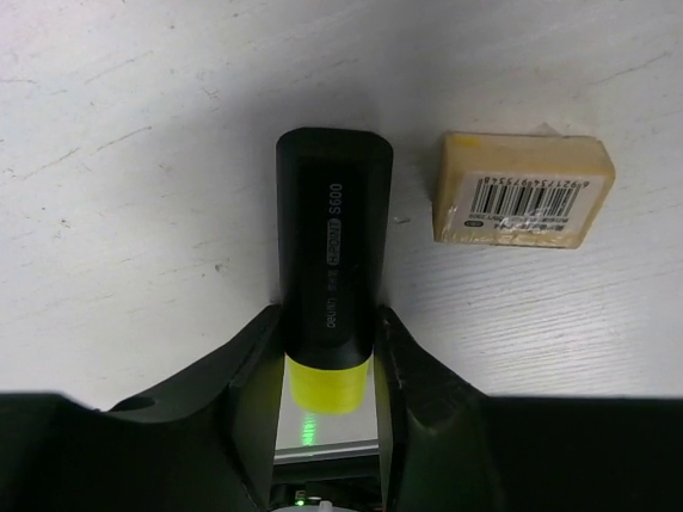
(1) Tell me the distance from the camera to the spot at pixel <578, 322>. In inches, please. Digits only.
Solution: 5.7
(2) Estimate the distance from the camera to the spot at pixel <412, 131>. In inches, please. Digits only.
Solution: 3.9
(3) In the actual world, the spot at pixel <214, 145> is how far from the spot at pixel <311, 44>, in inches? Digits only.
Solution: 1.3
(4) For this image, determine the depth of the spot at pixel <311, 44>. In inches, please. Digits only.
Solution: 3.4
